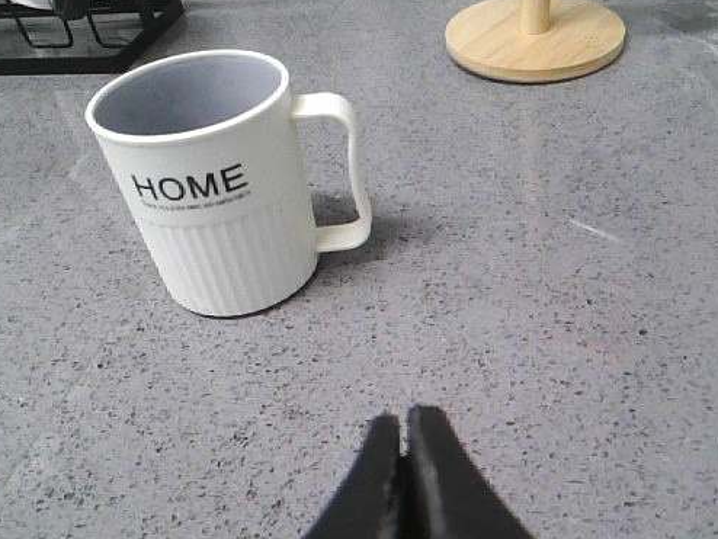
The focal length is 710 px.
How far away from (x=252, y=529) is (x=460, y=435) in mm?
81

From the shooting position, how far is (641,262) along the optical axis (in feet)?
1.075

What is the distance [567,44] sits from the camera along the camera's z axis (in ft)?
1.606

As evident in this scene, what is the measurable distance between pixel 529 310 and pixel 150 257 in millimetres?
196

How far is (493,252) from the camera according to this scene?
347 mm

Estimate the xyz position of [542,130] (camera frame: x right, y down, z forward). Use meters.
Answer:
(0.112, -0.085, 0.430)

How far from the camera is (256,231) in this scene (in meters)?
0.307

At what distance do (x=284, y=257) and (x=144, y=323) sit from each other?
0.243 ft

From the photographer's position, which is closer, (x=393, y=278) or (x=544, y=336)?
(x=544, y=336)

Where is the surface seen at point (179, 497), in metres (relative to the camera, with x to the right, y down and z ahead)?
(-0.065, 0.082, 0.264)

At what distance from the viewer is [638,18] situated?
54.0cm

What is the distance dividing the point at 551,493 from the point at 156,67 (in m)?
0.244

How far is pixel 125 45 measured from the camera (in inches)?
23.35

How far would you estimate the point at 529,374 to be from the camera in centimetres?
28.5

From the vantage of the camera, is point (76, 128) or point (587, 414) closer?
point (587, 414)

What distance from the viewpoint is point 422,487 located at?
89mm

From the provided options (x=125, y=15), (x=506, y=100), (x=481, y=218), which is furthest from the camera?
(x=125, y=15)

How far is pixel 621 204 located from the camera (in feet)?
1.194

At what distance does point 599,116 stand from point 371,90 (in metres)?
0.157

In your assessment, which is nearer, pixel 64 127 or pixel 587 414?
pixel 587 414

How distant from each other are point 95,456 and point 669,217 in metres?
0.282

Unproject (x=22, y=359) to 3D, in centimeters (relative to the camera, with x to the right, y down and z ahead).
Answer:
(-15.0, 4.0, 33.1)

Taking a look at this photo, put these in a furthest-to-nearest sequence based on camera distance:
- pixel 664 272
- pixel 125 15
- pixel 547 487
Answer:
pixel 125 15, pixel 664 272, pixel 547 487
